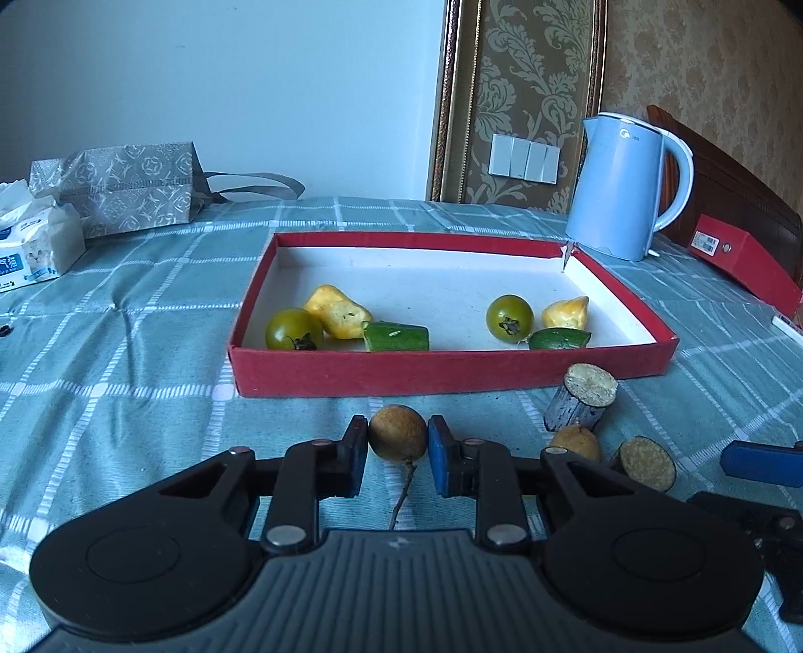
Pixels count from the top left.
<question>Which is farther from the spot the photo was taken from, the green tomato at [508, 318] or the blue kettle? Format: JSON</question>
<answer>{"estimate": "blue kettle"}</answer>
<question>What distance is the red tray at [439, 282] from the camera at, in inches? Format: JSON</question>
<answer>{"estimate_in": 13.1}</answer>
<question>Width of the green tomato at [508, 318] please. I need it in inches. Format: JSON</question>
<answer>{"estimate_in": 1.3}</answer>
